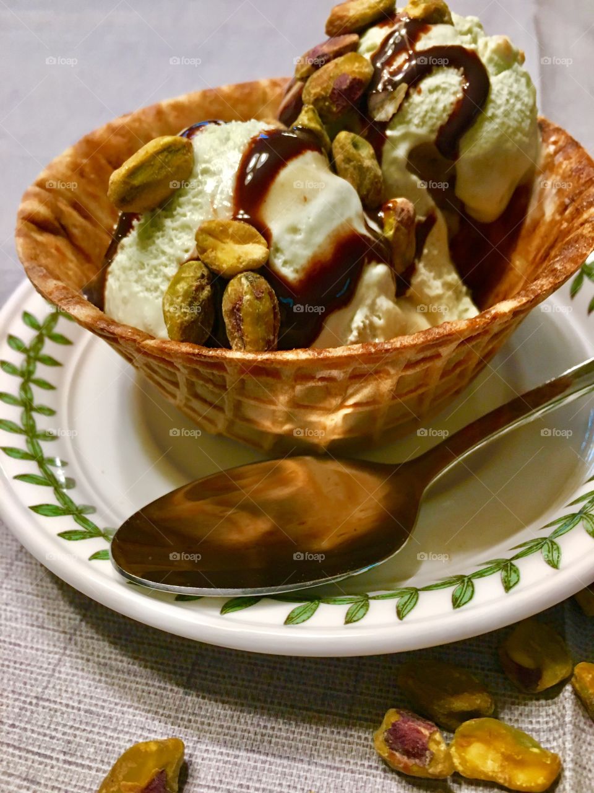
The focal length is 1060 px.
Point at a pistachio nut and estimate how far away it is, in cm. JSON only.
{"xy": [151, 173], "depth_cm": 18.9}
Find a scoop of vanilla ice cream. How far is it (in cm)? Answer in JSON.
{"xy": [292, 245], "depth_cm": 18.7}
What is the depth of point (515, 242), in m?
0.22
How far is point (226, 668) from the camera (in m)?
0.17
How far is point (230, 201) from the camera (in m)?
0.19
